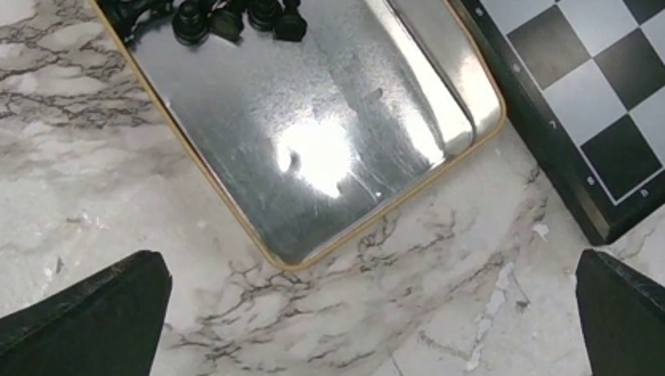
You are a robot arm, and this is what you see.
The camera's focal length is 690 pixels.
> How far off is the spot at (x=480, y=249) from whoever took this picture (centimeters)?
About 32.4 centimeters.
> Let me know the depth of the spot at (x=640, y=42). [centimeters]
About 32.6 centimeters.
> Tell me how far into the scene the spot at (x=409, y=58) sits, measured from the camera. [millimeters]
About 328 millimeters.
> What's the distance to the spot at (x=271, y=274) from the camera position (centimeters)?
About 31.3 centimeters.
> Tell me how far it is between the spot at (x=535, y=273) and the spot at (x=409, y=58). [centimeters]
About 12.0 centimeters.
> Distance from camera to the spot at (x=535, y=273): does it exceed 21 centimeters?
Yes.
